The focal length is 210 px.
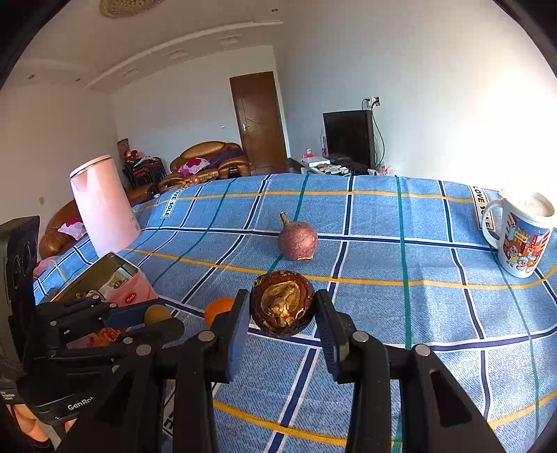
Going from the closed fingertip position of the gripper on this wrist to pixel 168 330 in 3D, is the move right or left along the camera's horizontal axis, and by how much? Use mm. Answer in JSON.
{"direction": "left", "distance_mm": 82}

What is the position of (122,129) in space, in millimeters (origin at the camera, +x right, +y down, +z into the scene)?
(-3292, -2283, 3077)

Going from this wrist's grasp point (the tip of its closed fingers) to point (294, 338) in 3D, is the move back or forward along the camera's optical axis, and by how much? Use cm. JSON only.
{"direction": "forward", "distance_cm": 4.0}

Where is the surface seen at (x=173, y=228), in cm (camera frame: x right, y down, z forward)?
(-22.0, -2.5, 40.1)

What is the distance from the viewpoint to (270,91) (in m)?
3.60

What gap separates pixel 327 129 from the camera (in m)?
1.86

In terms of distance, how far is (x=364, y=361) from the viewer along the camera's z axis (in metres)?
0.06

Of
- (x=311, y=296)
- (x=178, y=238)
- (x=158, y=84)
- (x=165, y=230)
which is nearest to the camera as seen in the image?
(x=311, y=296)

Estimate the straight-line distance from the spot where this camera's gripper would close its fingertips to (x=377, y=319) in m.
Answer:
0.10

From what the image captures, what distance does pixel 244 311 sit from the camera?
99mm

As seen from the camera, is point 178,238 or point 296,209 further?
point 178,238

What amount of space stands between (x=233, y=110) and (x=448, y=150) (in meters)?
3.94

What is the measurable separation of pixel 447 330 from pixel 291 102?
3927 millimetres

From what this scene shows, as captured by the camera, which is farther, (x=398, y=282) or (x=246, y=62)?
(x=246, y=62)

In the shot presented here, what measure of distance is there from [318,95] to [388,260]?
104.04 inches

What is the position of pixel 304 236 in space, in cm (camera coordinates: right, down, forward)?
(2.6, -0.4, 24.4)

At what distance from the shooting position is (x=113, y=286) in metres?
0.26

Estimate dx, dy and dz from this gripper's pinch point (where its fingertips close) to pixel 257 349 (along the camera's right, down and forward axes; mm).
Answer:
(-22, 57, 36)

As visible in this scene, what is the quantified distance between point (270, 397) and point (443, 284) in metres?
0.20

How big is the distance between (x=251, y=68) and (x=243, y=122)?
1.22m

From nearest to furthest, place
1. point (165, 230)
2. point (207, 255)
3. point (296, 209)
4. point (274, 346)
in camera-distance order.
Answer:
point (274, 346) → point (207, 255) → point (296, 209) → point (165, 230)

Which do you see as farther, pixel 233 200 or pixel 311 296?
pixel 233 200

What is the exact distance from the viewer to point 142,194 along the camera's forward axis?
2867mm

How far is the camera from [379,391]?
0.05 m

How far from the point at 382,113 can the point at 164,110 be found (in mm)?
3972

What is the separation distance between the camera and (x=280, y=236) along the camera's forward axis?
261 millimetres

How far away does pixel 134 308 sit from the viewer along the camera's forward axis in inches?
5.45
